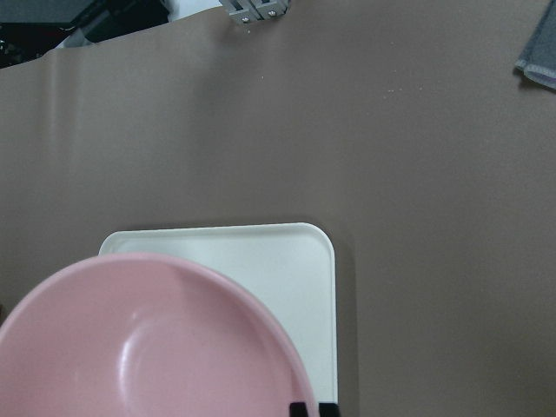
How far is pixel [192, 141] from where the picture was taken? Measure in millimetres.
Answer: 482mm
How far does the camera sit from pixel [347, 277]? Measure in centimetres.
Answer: 38.6cm
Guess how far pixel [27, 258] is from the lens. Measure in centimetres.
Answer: 58.2cm
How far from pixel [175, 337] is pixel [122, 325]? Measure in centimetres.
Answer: 2.9cm
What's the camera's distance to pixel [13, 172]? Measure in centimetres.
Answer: 61.6cm
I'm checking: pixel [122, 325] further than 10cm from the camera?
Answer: yes
